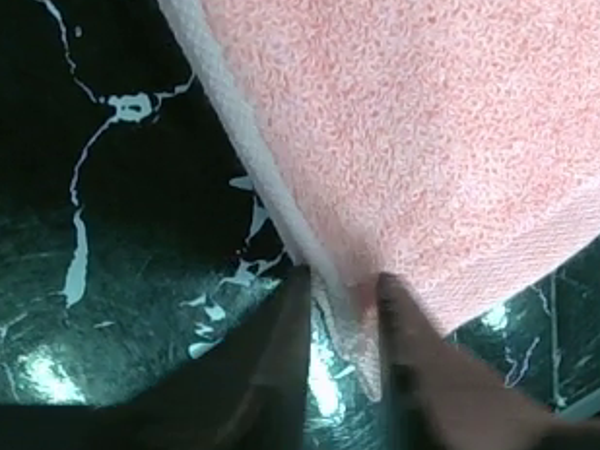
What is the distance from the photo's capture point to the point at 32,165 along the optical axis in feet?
0.396

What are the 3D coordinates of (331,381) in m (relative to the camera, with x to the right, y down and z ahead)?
(0.007, 0.036, 0.178)

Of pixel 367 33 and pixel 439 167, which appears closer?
pixel 367 33

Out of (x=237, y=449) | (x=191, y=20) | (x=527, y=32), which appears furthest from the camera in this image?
(x=527, y=32)

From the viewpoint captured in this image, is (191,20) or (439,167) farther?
(439,167)

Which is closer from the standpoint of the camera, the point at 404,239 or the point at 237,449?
the point at 237,449

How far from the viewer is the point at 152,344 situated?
0.494 ft

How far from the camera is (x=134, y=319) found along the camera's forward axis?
14.5 centimetres

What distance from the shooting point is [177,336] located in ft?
0.498

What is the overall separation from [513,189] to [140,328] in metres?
0.078

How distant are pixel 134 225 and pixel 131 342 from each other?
26 millimetres

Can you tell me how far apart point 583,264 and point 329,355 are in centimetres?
7.3

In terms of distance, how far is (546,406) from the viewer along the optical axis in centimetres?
22.6

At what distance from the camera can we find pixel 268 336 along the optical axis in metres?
0.106

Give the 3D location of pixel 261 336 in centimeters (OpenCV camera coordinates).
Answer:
(-0.5, 1.5, 10.6)

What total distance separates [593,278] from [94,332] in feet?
0.424

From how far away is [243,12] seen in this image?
0.365 feet

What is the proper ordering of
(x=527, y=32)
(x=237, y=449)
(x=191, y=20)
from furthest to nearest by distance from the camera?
(x=527, y=32) > (x=191, y=20) > (x=237, y=449)

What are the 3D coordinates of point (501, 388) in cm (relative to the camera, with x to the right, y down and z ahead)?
(2.4, 1.9, 8.8)

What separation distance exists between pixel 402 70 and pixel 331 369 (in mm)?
78

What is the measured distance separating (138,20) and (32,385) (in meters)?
0.072

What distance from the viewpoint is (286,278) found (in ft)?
0.461

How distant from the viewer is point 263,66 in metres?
0.117
